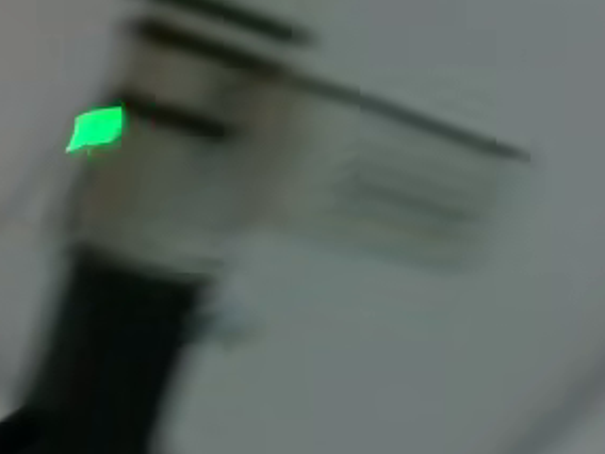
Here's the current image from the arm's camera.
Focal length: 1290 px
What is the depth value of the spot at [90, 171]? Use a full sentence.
The camera sees the spot at [90, 171] at a depth of 16.6 in.

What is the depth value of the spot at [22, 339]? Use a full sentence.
The camera sees the spot at [22, 339] at a depth of 33.1 in.

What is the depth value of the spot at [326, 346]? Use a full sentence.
The camera sees the spot at [326, 346] at a depth of 34.0 in.

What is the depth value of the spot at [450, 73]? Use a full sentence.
The camera sees the spot at [450, 73] at a depth of 31.2 in.

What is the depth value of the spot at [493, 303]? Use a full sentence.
The camera sees the spot at [493, 303] at a depth of 33.9 in.

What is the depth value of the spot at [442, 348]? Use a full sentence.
The camera sees the spot at [442, 348] at a depth of 34.3 in.

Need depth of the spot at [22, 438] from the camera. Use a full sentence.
The spot at [22, 438] appears at a camera distance of 18.1 in.

